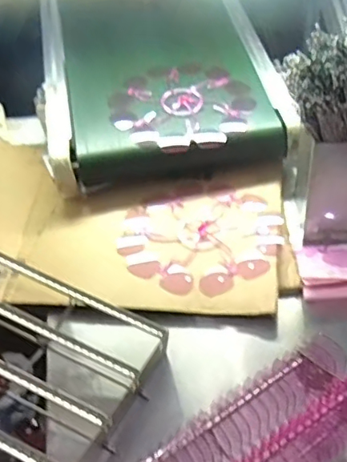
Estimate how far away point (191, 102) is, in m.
1.057
